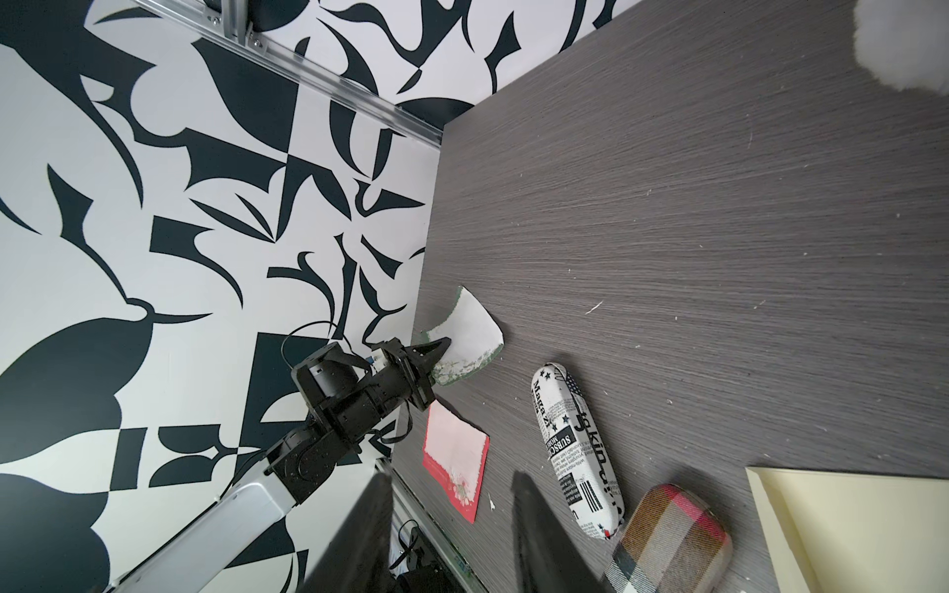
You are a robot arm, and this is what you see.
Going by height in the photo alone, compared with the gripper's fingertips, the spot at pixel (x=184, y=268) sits higher.
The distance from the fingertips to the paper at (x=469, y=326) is 44.0 centimetres.
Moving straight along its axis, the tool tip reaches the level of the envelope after 6.8 centimetres.
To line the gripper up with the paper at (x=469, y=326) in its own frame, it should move 1.6 centimetres right and 18.7 centimetres down.
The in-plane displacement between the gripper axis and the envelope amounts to 24.4 centimetres right and 12.2 centimetres down.
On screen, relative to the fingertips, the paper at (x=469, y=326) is higher.
